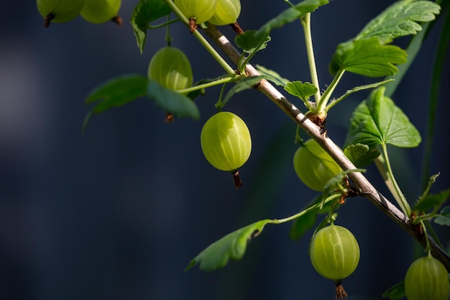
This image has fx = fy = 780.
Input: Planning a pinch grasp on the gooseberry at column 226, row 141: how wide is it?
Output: 0.016 meters.
